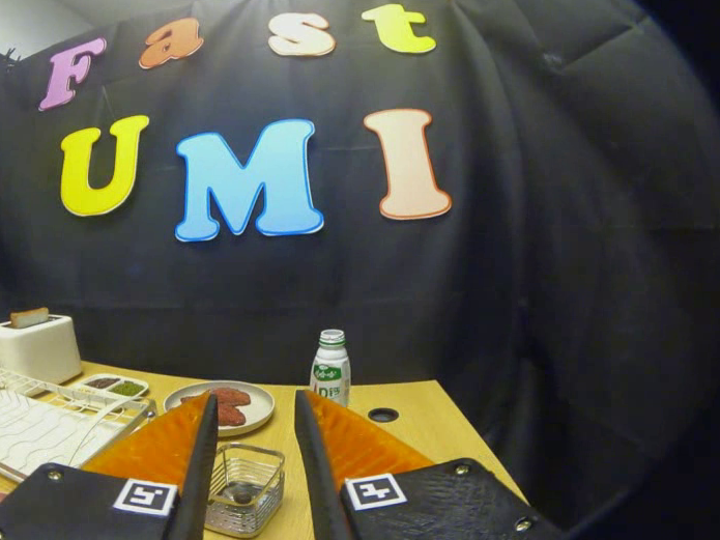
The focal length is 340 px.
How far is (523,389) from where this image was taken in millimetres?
731

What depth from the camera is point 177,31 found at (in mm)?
670

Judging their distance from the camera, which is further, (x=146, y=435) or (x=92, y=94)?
(x=92, y=94)

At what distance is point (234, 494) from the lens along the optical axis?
280mm

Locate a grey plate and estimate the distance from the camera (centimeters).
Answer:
(259, 413), 52.3 centimeters

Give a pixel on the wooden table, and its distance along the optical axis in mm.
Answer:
[412, 436], 472 mm

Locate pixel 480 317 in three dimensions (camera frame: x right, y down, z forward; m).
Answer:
(0.284, 0.122, 0.748)

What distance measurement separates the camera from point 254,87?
69.7 centimetres

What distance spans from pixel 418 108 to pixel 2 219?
1294 millimetres

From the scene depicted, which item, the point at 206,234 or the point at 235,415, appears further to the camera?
the point at 206,234

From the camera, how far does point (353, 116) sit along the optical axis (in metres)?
0.72

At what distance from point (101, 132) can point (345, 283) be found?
81.1 cm

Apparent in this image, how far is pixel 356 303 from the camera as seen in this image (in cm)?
71.9

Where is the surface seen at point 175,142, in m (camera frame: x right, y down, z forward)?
(-0.427, -0.364, 0.681)

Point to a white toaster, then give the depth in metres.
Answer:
[32, 347], 0.411 metres

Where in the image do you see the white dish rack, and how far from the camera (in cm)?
[19, 418], 28.9 cm

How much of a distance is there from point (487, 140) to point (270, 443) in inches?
33.49

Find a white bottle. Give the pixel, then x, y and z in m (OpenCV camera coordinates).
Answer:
(329, 366), at (-0.037, 0.155, 0.463)

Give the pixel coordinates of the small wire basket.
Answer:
[247,490]

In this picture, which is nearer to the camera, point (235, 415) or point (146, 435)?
point (146, 435)

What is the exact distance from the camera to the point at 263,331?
2.313ft

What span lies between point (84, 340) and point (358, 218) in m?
0.79

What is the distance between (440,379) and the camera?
2.443 feet
